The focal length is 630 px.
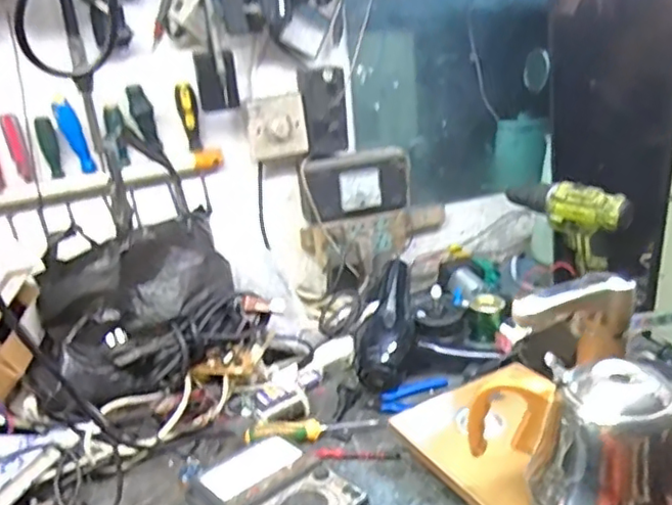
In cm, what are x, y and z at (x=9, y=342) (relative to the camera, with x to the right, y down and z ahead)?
(-41.3, 11.5, 81.4)

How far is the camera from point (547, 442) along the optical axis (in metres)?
0.537

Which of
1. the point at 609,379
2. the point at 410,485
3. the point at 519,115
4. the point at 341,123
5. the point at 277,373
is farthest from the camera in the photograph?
the point at 519,115

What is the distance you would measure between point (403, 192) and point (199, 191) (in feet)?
1.106

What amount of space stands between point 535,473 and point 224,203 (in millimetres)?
668

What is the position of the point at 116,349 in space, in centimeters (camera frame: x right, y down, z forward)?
(-28.3, 12.5, 82.3)

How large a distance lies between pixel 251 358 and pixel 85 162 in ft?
1.256

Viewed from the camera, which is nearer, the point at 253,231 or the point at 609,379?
the point at 609,379

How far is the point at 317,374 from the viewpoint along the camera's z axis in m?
0.917

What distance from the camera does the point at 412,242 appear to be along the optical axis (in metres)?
1.185

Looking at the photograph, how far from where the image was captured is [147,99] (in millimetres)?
937

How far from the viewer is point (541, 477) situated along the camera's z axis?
21.46 inches

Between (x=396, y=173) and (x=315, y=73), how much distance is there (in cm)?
20.7

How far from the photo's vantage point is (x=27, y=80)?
0.867 metres

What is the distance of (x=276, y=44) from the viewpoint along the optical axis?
39.65 inches

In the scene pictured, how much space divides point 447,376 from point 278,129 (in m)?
0.450

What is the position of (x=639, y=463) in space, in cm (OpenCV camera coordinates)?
(24.2, 16.8, 49.0)

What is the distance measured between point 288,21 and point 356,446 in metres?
0.600

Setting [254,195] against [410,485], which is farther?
[254,195]

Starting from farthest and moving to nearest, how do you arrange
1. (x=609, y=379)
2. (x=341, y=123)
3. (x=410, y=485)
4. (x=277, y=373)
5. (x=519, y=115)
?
(x=519, y=115), (x=341, y=123), (x=277, y=373), (x=410, y=485), (x=609, y=379)

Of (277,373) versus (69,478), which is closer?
(69,478)

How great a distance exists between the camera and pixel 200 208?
40.33 inches

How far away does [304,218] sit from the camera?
108.8 cm
